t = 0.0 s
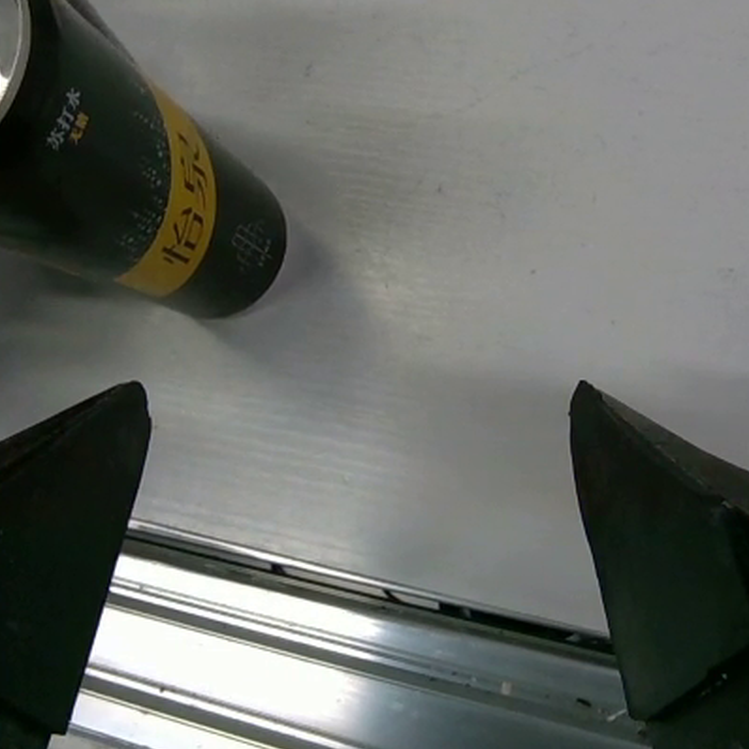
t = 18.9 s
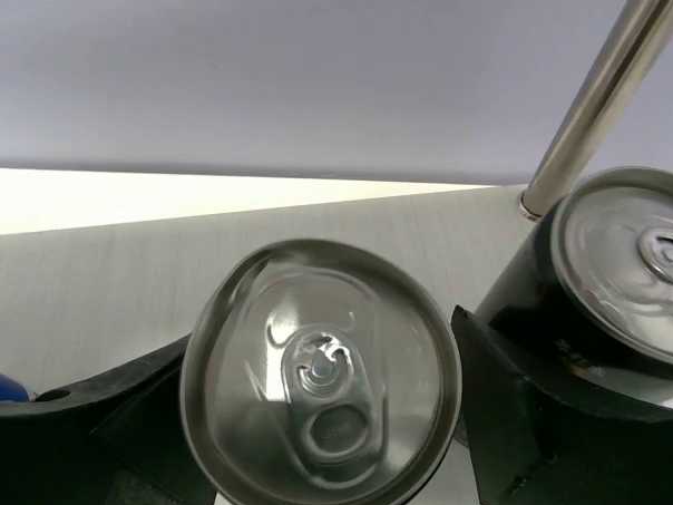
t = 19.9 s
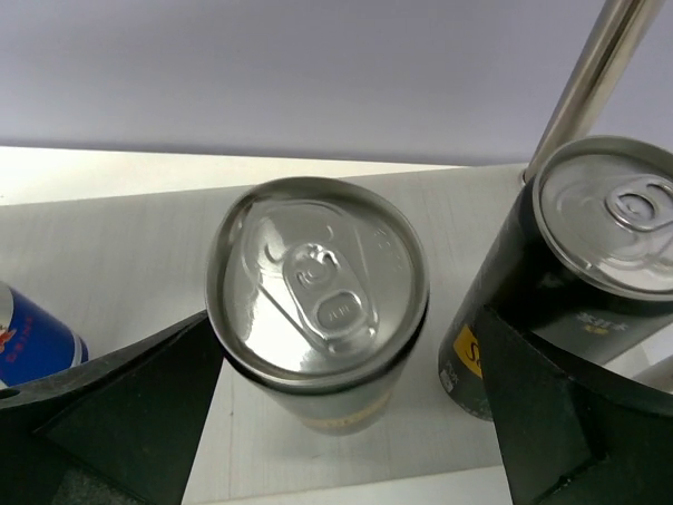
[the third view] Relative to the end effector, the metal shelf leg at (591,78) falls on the right.
